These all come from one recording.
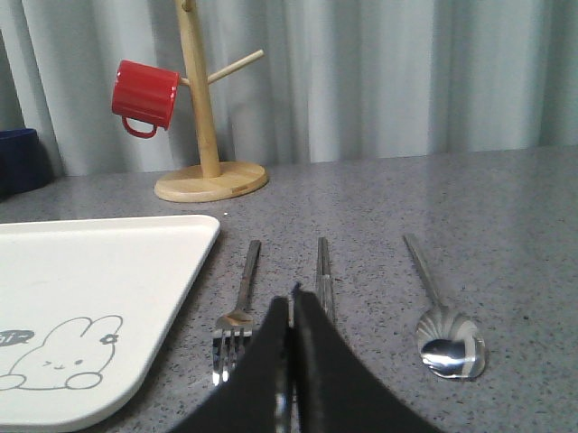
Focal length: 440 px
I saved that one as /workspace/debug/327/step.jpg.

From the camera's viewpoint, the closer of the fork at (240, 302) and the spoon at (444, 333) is the spoon.
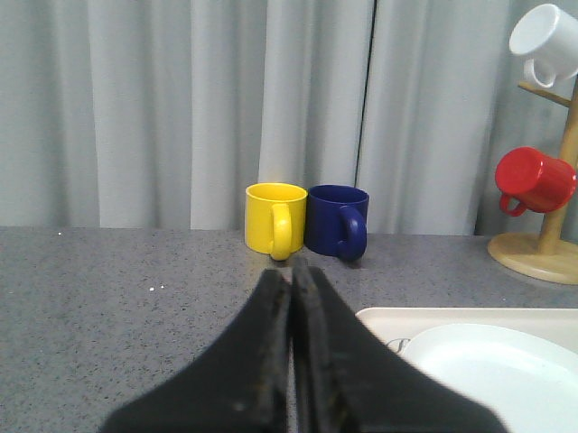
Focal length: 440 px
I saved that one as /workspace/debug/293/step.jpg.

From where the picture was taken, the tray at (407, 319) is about 47.6cm away.
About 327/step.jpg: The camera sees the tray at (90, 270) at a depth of 38.6cm.
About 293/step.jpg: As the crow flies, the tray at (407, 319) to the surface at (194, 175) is 37.6cm.
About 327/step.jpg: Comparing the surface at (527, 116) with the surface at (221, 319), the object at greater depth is the surface at (527, 116).
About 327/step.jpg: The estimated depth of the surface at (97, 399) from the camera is 24.1cm.
